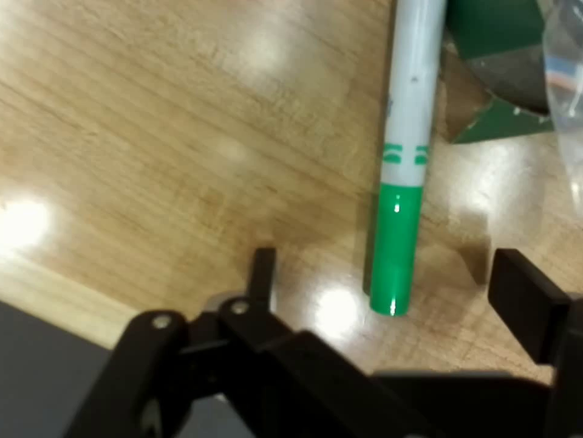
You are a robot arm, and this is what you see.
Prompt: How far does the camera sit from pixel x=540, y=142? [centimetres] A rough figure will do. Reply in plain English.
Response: Estimated at 16 centimeters.

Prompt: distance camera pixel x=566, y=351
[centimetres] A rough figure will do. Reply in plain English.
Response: About 9 centimeters.

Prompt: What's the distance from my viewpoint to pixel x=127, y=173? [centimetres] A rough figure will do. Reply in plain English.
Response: Maybe 16 centimeters.

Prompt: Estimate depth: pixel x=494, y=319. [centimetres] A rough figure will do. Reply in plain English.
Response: Depth: 17 centimeters.

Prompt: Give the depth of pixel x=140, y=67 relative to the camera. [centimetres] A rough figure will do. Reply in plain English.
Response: Somewhere near 15 centimeters.

